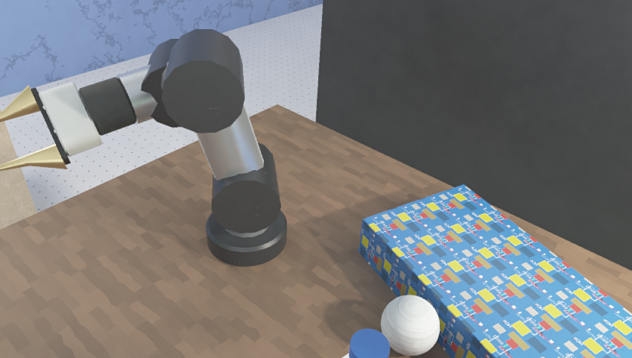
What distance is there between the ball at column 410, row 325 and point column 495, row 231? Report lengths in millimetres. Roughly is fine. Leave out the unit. 210
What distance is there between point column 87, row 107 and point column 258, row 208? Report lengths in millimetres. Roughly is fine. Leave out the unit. 238
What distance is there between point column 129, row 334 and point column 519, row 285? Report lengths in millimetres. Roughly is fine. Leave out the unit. 463
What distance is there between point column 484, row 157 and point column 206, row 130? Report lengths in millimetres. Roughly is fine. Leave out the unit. 606
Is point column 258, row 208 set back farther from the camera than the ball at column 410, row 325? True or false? true
